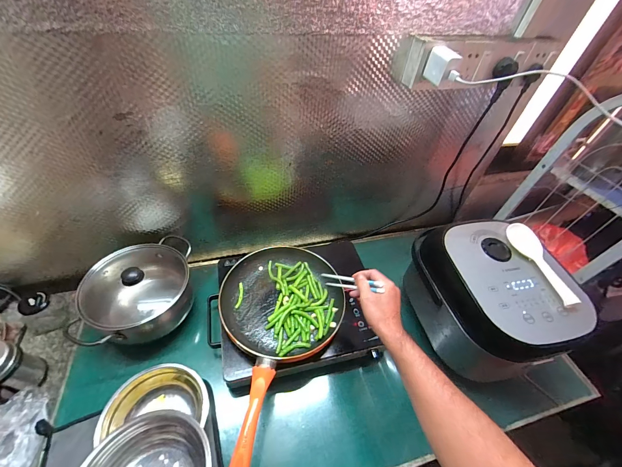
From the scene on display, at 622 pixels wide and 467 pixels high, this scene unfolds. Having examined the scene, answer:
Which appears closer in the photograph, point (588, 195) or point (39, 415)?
point (39, 415)

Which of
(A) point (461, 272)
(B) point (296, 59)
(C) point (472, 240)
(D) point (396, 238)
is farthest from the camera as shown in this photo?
(D) point (396, 238)

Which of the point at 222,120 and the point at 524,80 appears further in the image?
the point at 524,80

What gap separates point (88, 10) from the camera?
15.86 inches

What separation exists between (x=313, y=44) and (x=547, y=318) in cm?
67.5

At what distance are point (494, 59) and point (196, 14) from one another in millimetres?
574

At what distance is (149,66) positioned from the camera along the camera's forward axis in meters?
0.47

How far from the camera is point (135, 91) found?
0.49 metres

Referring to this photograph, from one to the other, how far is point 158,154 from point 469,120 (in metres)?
0.77

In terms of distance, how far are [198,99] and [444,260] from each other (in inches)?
23.59

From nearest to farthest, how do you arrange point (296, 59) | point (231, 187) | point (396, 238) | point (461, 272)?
point (296, 59) → point (461, 272) → point (231, 187) → point (396, 238)

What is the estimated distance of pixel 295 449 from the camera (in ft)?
1.83

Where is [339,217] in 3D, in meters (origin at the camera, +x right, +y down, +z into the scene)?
(0.092, -0.053, 0.898)

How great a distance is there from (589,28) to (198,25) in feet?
3.29

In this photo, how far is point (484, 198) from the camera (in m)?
1.08

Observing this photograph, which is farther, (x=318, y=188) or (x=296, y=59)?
(x=318, y=188)

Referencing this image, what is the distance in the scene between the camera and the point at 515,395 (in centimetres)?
70.2

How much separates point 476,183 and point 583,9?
47.6 cm

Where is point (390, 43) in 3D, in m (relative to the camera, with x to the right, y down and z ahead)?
(0.154, -0.372, 0.544)

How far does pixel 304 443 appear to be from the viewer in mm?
560

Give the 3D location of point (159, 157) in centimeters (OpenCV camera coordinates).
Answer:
(-31.7, -16.0, 58.5)

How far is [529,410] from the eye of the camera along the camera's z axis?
2.244ft

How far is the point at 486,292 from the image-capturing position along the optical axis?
0.55m
